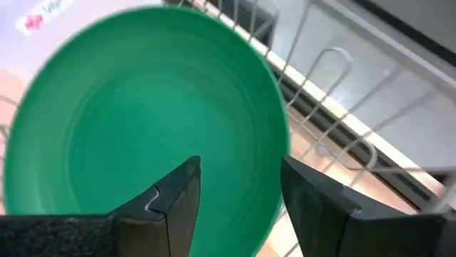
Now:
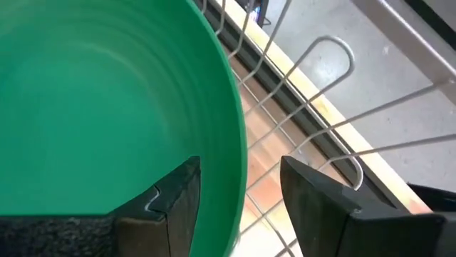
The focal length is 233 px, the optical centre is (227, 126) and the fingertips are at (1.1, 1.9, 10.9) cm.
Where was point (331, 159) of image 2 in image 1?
[346, 146]
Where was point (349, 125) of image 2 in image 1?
[351, 115]
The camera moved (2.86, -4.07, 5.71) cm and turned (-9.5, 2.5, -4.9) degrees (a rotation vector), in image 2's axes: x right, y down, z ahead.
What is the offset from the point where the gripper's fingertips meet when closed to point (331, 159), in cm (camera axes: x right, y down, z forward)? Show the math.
Same point in image 1: (346, 146)
Lens distortion: small
With the camera's turn undone = (346, 146) rotated by (9.5, -2.5, 4.9) degrees = (333, 117)
Disparity in y = 117 - 159 = -42 px
Pixels from centre = 117 - 126 = -9 px
Depth = (focal length * move down - pixels from centre * move ahead) / disparity = (233 * (-4.07) - (-9) * 5.71) / (-42) = (-948.31 - (-51.39)) / (-42) = -896.92 / (-42) = 21.4 cm
Right of the camera: about 9.7 cm
Down from the camera: about 3.0 cm
Offset = (right, down, depth) - fingertips = (9.7, 3.0, 21.4) - (1.1, 1.9, 10.9) = (8.6, 1.1, 10.5) cm
If I closed now, would that point be between the fingertips? no
